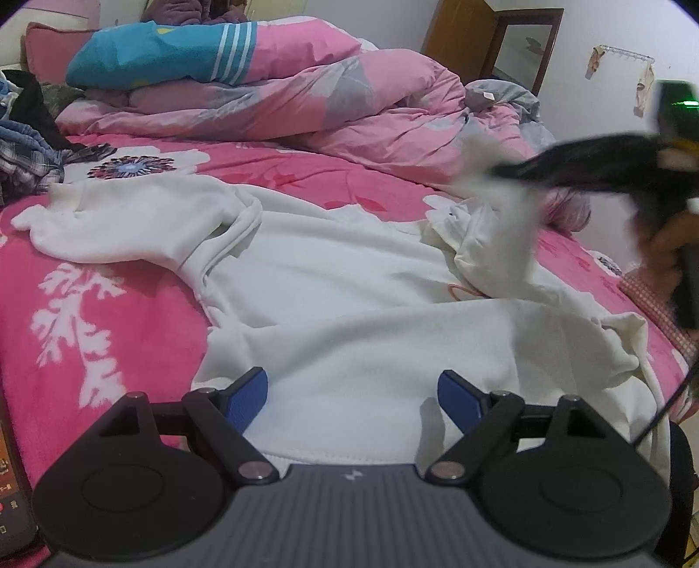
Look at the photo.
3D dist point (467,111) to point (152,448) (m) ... 1.033
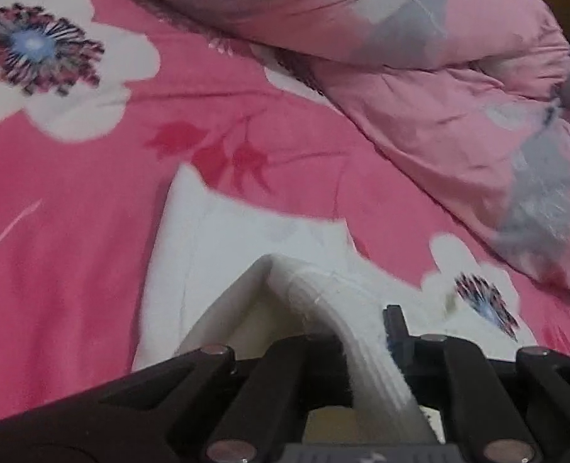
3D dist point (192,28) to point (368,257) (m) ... 0.340
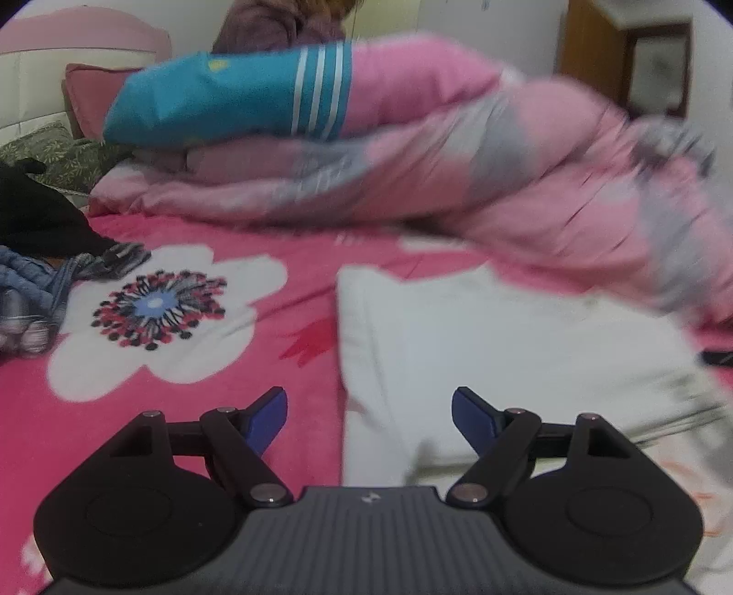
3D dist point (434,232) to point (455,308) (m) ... 0.230
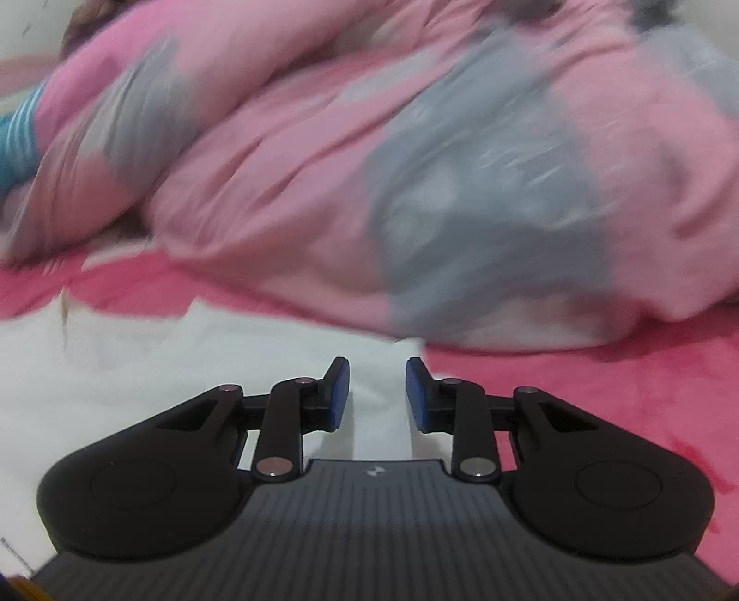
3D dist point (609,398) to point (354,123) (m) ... 0.224
